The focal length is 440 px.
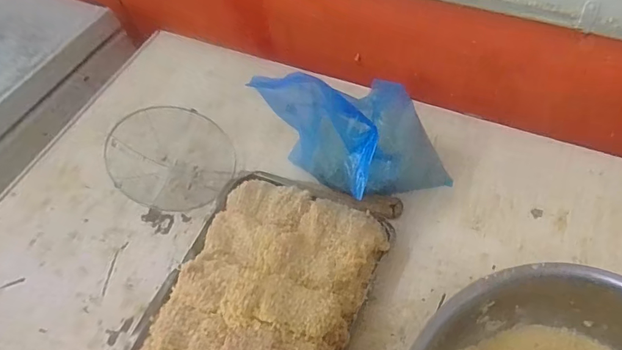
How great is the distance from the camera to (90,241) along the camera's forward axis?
0.802 metres

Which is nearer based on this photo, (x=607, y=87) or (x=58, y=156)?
(x=607, y=87)

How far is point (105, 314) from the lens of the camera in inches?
28.08

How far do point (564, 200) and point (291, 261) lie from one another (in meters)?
0.449

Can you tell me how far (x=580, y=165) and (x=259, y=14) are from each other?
80.7cm

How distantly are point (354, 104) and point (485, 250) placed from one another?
0.992 feet

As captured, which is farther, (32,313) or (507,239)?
(32,313)

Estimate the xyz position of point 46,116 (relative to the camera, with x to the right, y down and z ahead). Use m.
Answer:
(-0.573, -0.124, 1.111)

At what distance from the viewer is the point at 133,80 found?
97.9cm

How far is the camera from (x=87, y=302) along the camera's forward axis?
731 mm

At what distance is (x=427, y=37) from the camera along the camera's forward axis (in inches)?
36.15

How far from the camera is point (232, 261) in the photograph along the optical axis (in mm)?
634

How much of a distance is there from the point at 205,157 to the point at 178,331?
14.14 inches

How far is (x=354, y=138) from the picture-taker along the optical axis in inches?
24.52

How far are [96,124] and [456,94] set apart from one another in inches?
28.18

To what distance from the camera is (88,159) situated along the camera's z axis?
2.838 ft

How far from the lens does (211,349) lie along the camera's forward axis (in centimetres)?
54.8

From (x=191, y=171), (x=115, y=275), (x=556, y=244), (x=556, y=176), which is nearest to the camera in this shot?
(x=556, y=244)

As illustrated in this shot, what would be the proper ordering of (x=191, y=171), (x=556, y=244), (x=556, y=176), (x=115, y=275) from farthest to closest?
(x=191, y=171) → (x=115, y=275) → (x=556, y=176) → (x=556, y=244)

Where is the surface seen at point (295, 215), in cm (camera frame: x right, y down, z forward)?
(-1.8, 6.1, 65.3)

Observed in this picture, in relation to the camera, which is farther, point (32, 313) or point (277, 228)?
point (32, 313)

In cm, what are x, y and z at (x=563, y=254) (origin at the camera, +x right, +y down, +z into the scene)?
(38.8, 12.1, 60.9)

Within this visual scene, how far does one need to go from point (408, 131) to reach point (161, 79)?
0.536m
